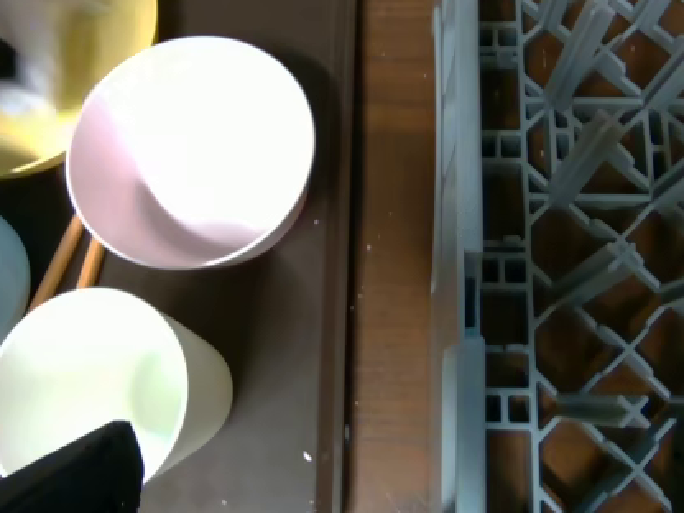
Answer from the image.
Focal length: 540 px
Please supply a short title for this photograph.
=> Pale Cups Beside a Grey Rack
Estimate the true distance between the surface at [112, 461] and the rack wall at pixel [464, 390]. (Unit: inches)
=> 4.3
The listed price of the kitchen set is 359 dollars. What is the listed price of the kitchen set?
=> 359 dollars
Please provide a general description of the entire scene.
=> The photo looks down on a brown wooden surface with a dark brown tray on the left and a grey plastic rack on the right. A pale pink cup and a pale cream or greenish cup rest on the tray, with thin wooden sticks and part of a yellow item nearby. A black object, possibly part of the gripper, is visible at the lower left.
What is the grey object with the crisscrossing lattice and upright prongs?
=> A plastic dish rack
